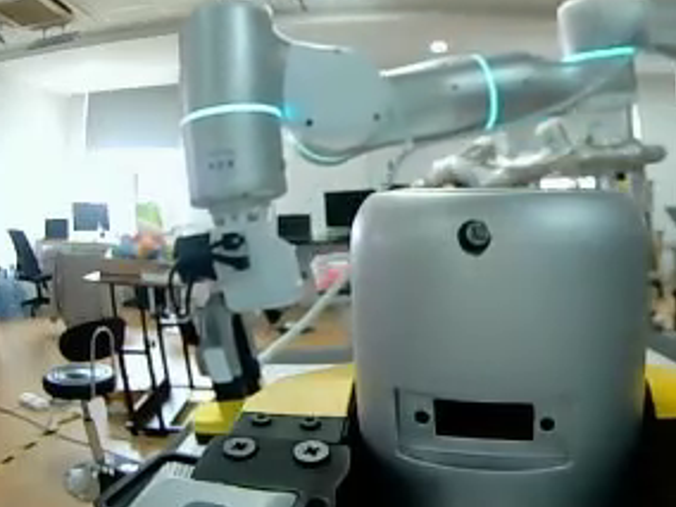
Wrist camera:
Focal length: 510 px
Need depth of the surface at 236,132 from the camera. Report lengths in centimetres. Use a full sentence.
Measured from the camera, the surface at 236,132 is 43cm away.
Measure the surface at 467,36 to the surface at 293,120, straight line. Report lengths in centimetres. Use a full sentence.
Going straight from the surface at 467,36 to the surface at 293,120 covers 411cm.
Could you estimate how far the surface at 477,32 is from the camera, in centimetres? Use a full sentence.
Seen from the camera, the surface at 477,32 lies at a depth of 392cm.
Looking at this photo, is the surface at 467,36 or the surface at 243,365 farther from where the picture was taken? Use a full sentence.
Between the surface at 467,36 and the surface at 243,365, the one lying at greater depth is the surface at 467,36.
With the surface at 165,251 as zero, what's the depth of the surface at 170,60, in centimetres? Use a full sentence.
From the camera, the surface at 170,60 is more distant than the surface at 165,251 by 227cm.
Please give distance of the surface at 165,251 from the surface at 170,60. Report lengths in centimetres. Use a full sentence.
In the real scene, the surface at 165,251 and the surface at 170,60 are separated by 303cm, point to point.
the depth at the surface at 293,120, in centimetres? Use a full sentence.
Seen from the camera, the surface at 293,120 lies at a depth of 49cm.
